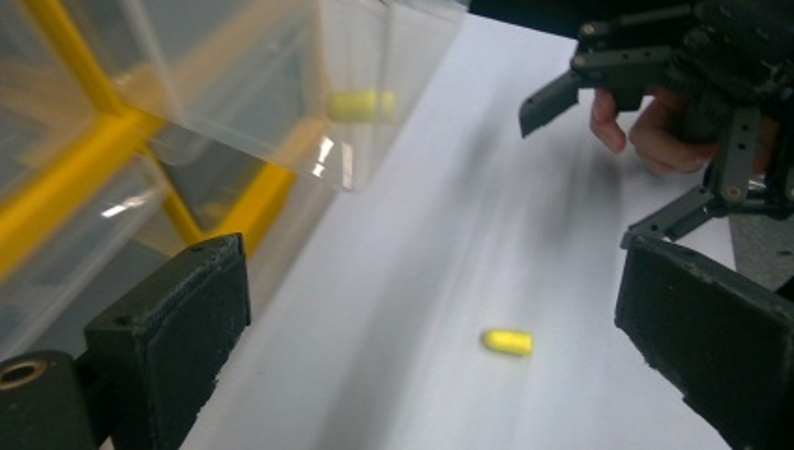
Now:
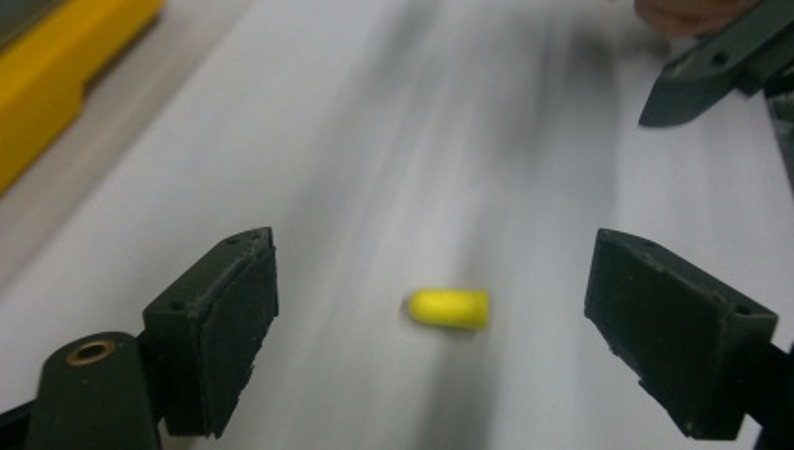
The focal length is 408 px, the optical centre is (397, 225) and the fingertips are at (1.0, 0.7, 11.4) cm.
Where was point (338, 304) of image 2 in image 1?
[441, 335]
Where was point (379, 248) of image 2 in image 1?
[465, 302]
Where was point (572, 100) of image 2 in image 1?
[590, 207]
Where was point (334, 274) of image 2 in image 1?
[438, 317]
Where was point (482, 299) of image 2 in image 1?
[528, 336]
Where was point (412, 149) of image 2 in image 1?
[484, 237]
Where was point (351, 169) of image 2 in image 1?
[446, 250]
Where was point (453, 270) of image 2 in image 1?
[510, 317]
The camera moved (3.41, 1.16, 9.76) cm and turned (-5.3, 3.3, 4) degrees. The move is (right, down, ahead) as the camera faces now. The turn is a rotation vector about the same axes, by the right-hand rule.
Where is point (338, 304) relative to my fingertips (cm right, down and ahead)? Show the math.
Match in image 1: (441, 335)
Lens distortion: small
Corrected for the turn = (441, 335) rotated by (5.3, -3.3, -4) degrees = (423, 293)
Shift in x = 423 − 338 = 85 px
Pixels from centre = 423 − 397 = 26 px
Depth = (focal length × move right − pixels from centre × move ahead) / shift = (408 × 3.41 − 26 × 9.76) / 85 = (1391.28 − 253.76) / 85 = 1137.52 / 85 = 13.4 cm
Right of the camera = (x − centre x) × depth / focal length = (338 − 397) × 13.4 / 408 = -1.9 cm
Down from the camera = (y − centre y) × depth / focal length = (304 − 225) × 13.4 / 408 = 2.6 cm
Offset = (right, down, depth) − fingertips = (-1.9, 2.6, 13.4) − (1.0, 0.7, 11.4) = (-2.9, 1.9, 2.0) cm
Between the fingers? no
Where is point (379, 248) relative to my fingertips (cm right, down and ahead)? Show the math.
Match in image 1: (465, 302)
Lens distortion: small
Corrected for the turn = (465, 302) rotated by (5.3, -3.3, -4) degrees = (444, 259)
Shift in x = 444 − 379 = 65 px
Pixels from centre = 444 − 397 = 47 px
Depth = (focal length × move right − pixels from centre × move ahead) / shift = (408 × 3.41 − 47 × 9.76) / 65 = (1391.28 − 458.72) / 65 = 932.56 / 65 = 14.3 cm
Right of the camera = (x − centre x) × depth / focal length = (379 − 397) × 14.3 / 408 = -0.6 cm
Down from the camera = (y − centre y) × depth / focal length = (248 − 225) × 14.3 / 408 = 0.8 cm
Offset = (right, down, depth) − fingertips = (-0.6, 0.8, 14.3) − (1.0, 0.7, 11.4) = (-1.6, 0.1, 2.9) cm
Between the fingers? no
